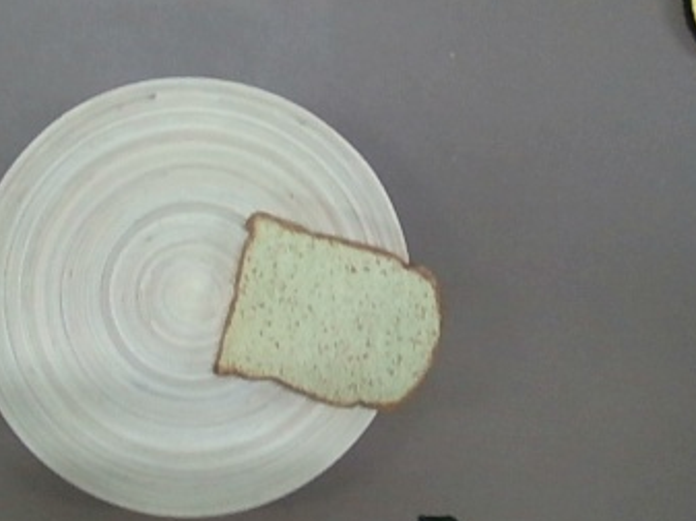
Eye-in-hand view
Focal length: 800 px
Suppose the image is cut down the middle and the two halves trade places. Would the brown crust then sit in the left-hand half? no
Would taping a card over the left half of the image leave the brown crust mostly uncovered? no
Swinging the camera right or left would put the plate at (110, 240) closer to the centre of view. Which is it? left
